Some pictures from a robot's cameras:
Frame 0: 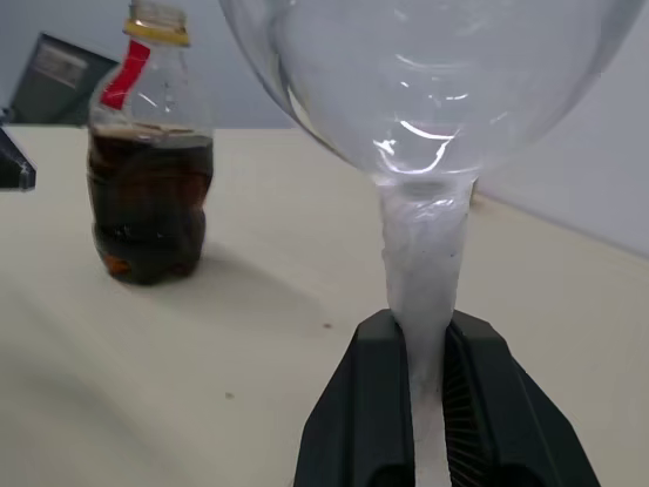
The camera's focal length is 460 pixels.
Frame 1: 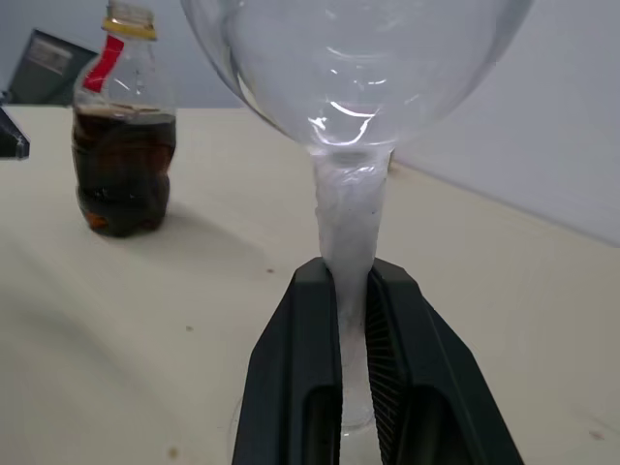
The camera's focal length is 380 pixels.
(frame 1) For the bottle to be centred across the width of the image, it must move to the right.
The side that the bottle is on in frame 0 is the left.
